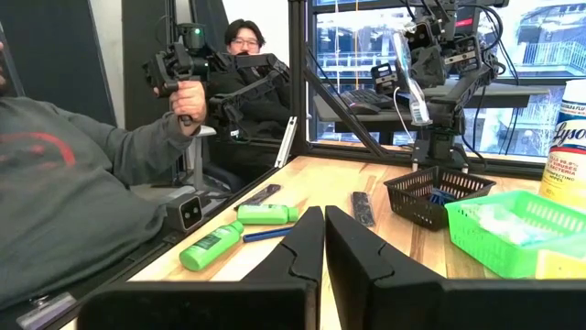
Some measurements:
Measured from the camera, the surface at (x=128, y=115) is 2.7 meters away.
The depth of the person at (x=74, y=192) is 0.6 meters.
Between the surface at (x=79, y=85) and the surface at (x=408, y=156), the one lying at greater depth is the surface at (x=79, y=85).
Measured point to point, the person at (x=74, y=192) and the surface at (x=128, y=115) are 2.4 meters apart.
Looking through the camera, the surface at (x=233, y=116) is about 0.9 meters away.
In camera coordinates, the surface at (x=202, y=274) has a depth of 0.4 meters.
